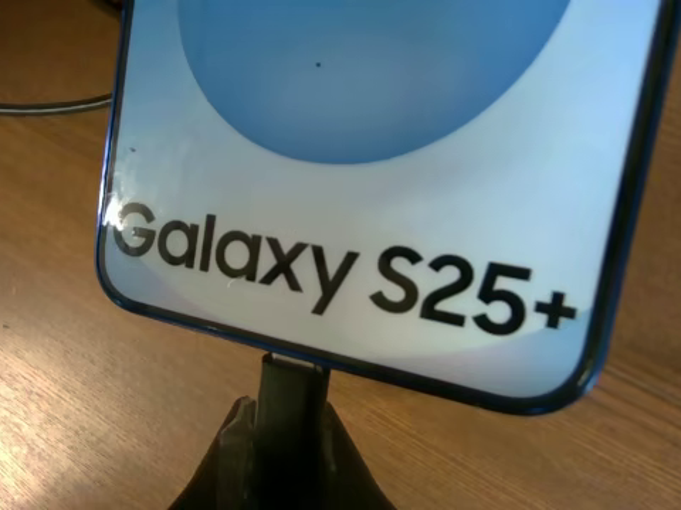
(1) Could you check if the spot at pixel (92, 398) is closer to the camera than 20 centimetres?
A. Yes
B. No
Solution: B. No
(2) Which lies at the greater depth: the spot at pixel (304, 255) or the spot at pixel (563, 442)?
A. the spot at pixel (563, 442)
B. the spot at pixel (304, 255)
Solution: A. the spot at pixel (563, 442)
(3) How far is the spot at pixel (234, 157) to the spot at pixel (37, 162)?
A. 80 centimetres
B. 43 centimetres
Solution: B. 43 centimetres
(4) Less than 20 centimetres from the camera: is that where the spot at pixel (105, 310) is?
A. Yes
B. No
Solution: B. No
(5) Does the camera see the spot at pixel (105, 105) from a shorter distance than the spot at pixel (234, 157)?
A. Yes
B. No
Solution: B. No
(6) what depth is the spot at pixel (37, 162) at
A. 113 centimetres
B. 67 centimetres
C. 40 centimetres
Solution: C. 40 centimetres
(7) Please compute the straight-line distance between the spot at pixel (105, 310) and the spot at pixel (105, 105).
A. 19 centimetres
B. 29 centimetres
Solution: A. 19 centimetres
